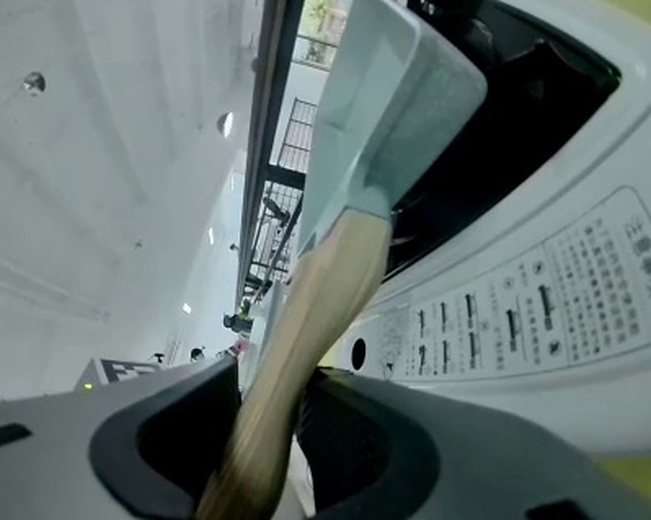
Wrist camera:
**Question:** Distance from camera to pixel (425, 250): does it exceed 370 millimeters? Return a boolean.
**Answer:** False

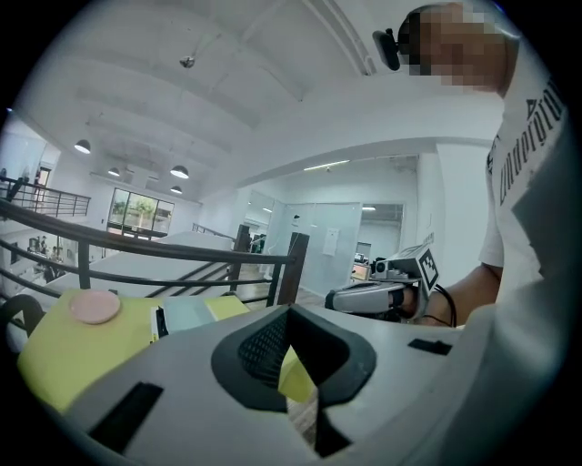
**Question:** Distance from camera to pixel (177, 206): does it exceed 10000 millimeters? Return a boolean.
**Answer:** False

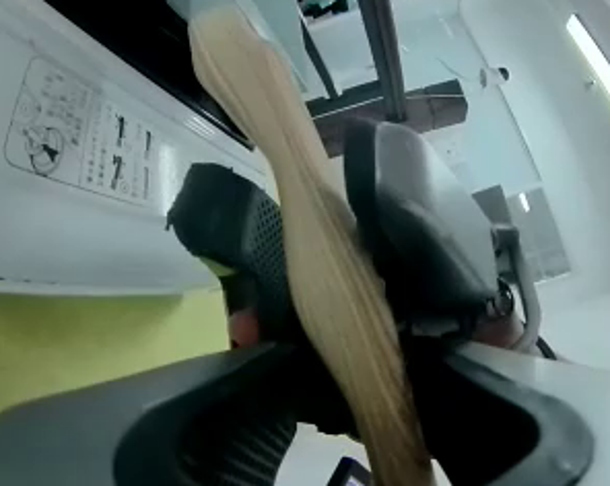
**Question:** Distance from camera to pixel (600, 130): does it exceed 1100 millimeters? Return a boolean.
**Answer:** True

